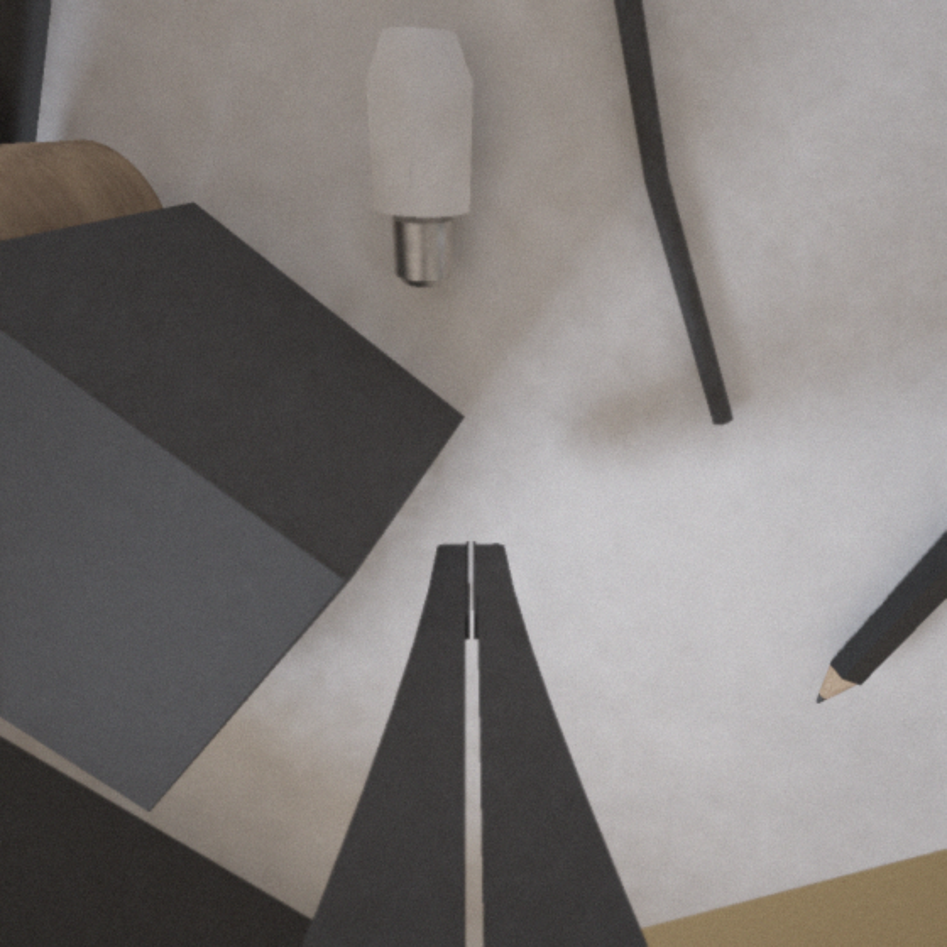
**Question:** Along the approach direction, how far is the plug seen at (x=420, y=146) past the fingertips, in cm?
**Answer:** 1.3 cm.

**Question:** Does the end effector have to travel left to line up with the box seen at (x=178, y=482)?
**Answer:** Yep.

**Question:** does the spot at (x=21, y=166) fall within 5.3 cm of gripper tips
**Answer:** Nope.

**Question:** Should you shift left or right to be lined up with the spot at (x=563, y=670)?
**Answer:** Right.

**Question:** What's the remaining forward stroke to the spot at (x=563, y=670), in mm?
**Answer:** 10 mm.

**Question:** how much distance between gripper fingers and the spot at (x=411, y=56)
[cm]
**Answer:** 9.8 cm.

